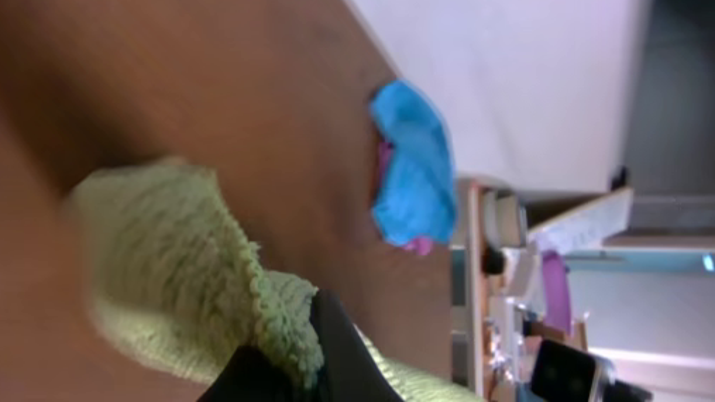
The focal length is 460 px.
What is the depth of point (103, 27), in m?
0.29
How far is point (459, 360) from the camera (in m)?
1.23
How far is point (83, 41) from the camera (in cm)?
27.5
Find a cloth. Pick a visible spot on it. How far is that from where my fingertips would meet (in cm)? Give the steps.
Where the fingertips would meet: pixel (293, 311), depth ~ 9.5 cm
Cloth: pixel (415, 206), depth ~ 70.3 cm
Ahead = object depth - fingertip depth = 70.3 - 9.5 = 60.8 cm
Right of the fingertips ~ 18.1 cm
Down from the fingertips ~ 5.5 cm
Total distance = sqrt(ahead**2 + right**2 + down**2) = sqrt(60.8**2 + 18.1**2 + 5.5**2) = 63.7 cm
